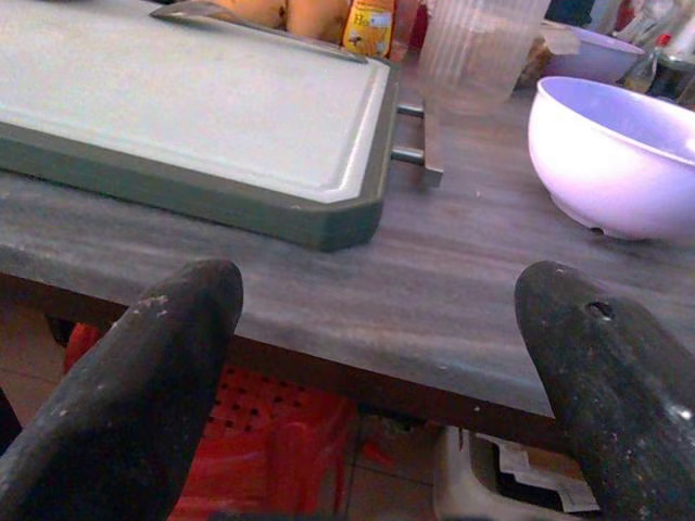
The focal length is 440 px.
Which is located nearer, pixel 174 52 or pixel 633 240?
pixel 633 240

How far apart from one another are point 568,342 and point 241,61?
30.7 centimetres

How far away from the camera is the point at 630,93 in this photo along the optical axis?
0.294 meters

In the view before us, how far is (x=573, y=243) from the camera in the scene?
23.3 centimetres

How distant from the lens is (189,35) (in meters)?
0.337

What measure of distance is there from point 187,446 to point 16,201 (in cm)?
15.4

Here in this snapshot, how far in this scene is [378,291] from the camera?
0.561 ft

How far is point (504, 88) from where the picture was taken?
40.6 cm

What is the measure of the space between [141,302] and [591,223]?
246 mm

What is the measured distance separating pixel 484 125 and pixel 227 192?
25.5 cm

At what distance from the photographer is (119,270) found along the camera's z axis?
15.6 centimetres

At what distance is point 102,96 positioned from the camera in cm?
21.5

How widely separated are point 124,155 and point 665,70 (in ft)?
2.271

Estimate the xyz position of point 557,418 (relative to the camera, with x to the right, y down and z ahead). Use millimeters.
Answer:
(38, 29, 81)

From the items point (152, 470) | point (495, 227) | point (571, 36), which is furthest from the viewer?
point (571, 36)

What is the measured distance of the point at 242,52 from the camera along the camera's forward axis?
0.329m

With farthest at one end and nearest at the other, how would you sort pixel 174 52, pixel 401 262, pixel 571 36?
pixel 571 36, pixel 174 52, pixel 401 262

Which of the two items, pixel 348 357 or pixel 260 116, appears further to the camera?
pixel 260 116

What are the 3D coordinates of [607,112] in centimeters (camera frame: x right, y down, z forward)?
(17.3, -10.1, 29.4)

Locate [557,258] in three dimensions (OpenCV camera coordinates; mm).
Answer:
(102, -1, 217)

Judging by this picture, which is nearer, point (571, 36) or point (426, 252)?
point (426, 252)

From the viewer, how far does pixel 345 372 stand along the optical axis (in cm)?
16.2

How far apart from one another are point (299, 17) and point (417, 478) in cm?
81.6
